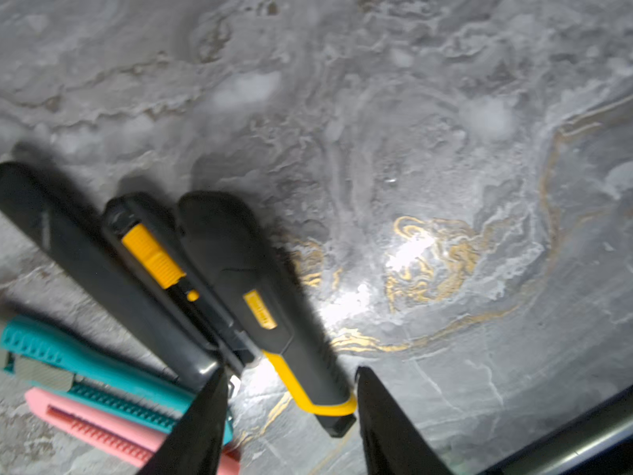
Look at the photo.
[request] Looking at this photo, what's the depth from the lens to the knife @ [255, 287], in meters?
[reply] Approximately 0.123 m.
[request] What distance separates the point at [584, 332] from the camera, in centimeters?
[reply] Approximately 15.0 cm.
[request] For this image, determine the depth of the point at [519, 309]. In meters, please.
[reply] Maybe 0.147 m.
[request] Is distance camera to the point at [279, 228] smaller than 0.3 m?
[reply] yes
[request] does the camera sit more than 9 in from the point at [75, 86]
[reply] no
